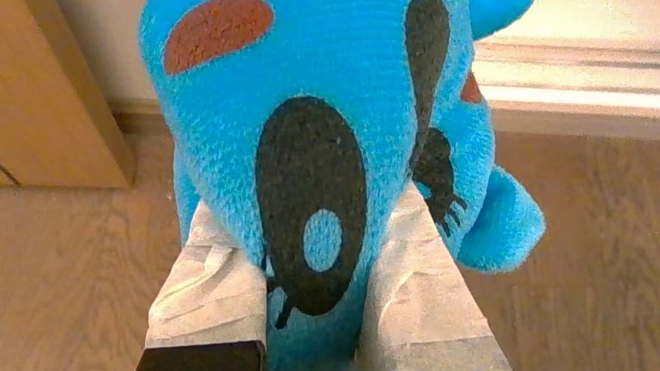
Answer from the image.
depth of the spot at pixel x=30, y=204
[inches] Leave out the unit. 27.3
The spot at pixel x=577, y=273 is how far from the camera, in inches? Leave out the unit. 29.1
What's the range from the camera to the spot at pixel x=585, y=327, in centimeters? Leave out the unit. 71.1
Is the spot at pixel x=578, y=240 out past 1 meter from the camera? No.
